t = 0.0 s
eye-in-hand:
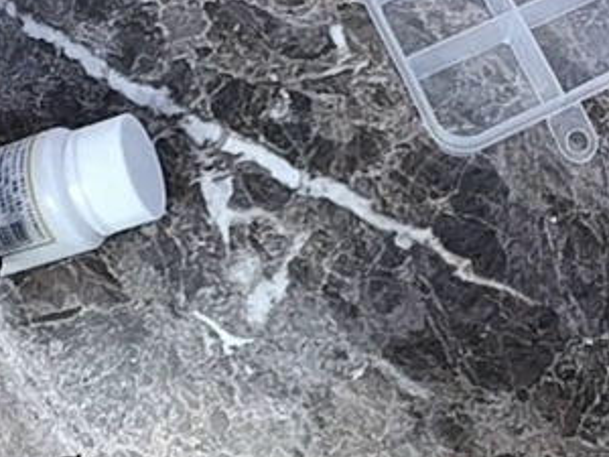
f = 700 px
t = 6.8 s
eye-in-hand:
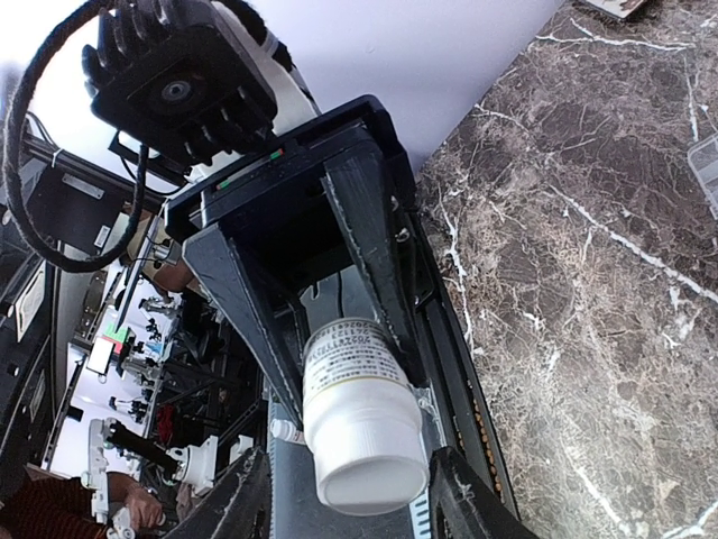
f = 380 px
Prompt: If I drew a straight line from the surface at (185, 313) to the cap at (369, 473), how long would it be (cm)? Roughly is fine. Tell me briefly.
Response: Around 368 centimetres.

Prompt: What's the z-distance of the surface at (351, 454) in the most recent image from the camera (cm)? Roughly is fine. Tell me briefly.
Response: 8 centimetres.

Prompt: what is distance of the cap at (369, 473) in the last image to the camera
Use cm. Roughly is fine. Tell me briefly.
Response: 8 centimetres.

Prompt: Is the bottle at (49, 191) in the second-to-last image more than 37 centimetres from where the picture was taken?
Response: Nope.

